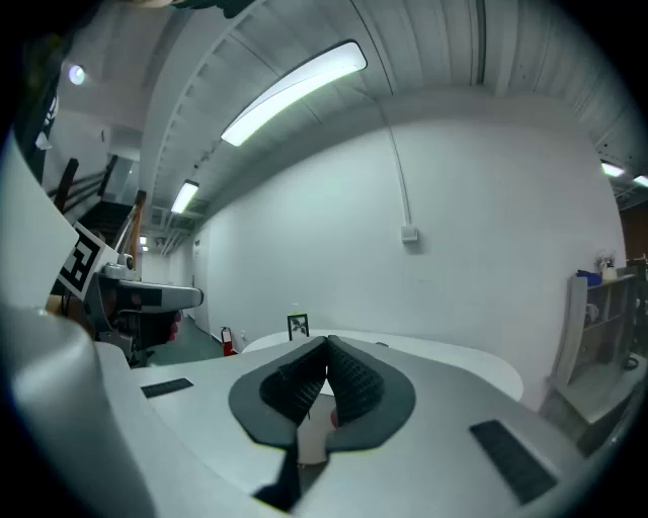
- the surface at (231, 221) range from camera: 2.016 m
- camera range to the table at (455, 354): 0.498 m
- range offset the surface at (255, 135) behind the surface at (347, 259): 0.333 m
- line length the table at (455, 354) to the surface at (438, 288): 0.358 m
